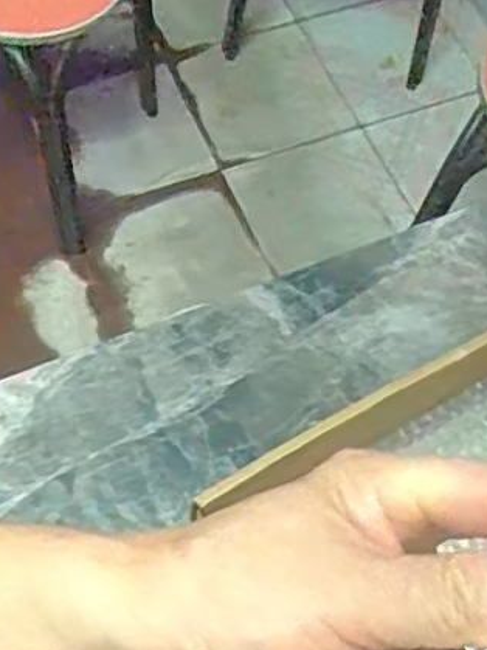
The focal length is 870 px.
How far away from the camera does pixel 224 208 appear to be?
5.011 ft

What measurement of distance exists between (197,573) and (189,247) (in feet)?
4.269

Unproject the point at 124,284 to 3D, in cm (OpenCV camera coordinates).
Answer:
(-20.6, -7.0, 148.9)

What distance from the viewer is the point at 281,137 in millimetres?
1667

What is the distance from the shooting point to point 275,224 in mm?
1600

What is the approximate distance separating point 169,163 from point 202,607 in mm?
1424

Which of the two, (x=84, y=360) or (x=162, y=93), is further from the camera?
(x=162, y=93)

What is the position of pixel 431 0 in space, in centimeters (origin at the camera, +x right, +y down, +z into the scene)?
(37.6, -64.8, 174.1)

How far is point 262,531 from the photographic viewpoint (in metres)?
0.242

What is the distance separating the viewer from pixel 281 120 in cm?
167.5

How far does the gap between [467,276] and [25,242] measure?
98.3 cm

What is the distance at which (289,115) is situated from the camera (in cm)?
167.9

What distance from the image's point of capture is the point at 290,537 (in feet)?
0.783

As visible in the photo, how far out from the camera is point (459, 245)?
712mm

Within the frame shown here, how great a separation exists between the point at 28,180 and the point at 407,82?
76.3 centimetres

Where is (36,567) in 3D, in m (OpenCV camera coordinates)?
(-0.063, 0.073, 0.261)

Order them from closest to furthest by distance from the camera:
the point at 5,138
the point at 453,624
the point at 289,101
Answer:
the point at 453,624, the point at 5,138, the point at 289,101

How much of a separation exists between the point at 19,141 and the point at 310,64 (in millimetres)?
591

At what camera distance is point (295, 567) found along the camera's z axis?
23.4 centimetres

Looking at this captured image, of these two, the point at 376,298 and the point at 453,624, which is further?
the point at 376,298

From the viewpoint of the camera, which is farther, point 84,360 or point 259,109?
point 259,109

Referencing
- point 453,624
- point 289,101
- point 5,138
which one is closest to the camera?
point 453,624

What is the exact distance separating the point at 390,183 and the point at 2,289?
73.0cm
